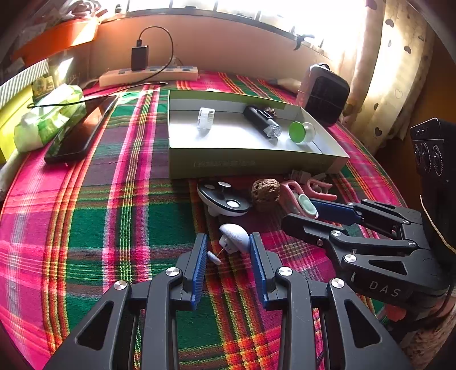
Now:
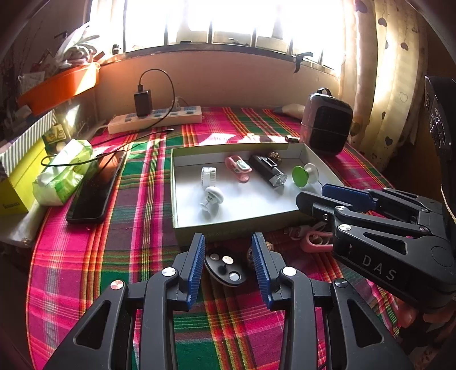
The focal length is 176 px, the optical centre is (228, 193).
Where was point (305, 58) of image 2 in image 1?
[306, 39]
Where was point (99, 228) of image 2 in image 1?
[78, 164]
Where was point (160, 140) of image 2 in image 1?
[154, 90]
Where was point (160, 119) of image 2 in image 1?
[155, 73]
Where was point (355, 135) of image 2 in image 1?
[347, 116]
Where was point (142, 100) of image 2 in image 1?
[139, 54]
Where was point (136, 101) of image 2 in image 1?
[132, 55]
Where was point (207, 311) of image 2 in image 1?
hidden
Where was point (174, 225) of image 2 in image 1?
[170, 146]
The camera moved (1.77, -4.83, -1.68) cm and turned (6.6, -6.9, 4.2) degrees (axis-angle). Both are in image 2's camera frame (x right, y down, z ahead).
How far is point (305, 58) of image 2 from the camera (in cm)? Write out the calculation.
Same point in image 1: (306, 39)
Lens distortion: too large to triangulate
Estimated depth ≈ 45.4 cm
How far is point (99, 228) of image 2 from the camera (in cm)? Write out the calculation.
Same point in image 1: (78, 164)
Lens distortion: too large to triangulate
Estimated depth ≈ 18.0 cm
